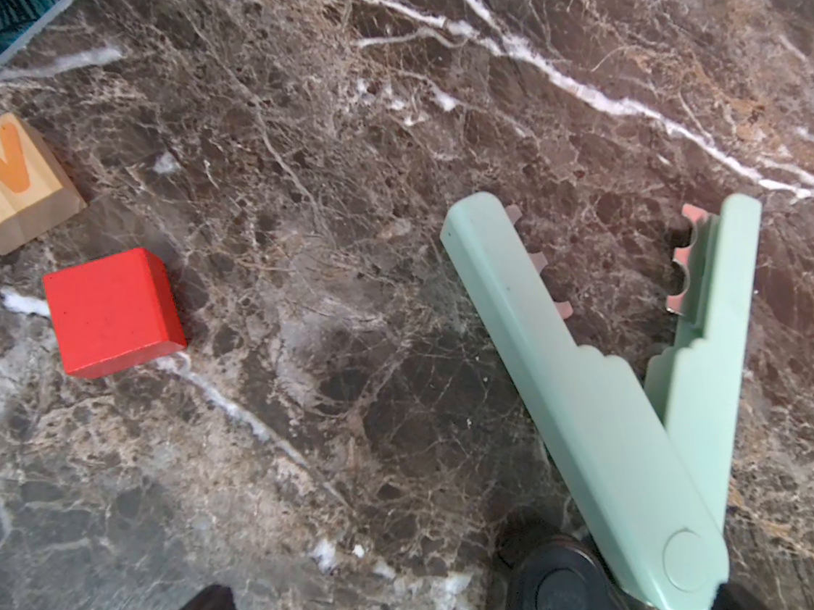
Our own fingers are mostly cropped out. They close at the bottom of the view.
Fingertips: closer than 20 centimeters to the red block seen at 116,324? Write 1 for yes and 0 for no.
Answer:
1
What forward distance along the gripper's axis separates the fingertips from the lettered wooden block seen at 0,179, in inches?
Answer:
3.6 inches in the pointing direction.
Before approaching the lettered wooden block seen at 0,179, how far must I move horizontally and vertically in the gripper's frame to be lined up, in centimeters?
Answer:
Go 14.5 centimeters left and 6.0 centimeters up.
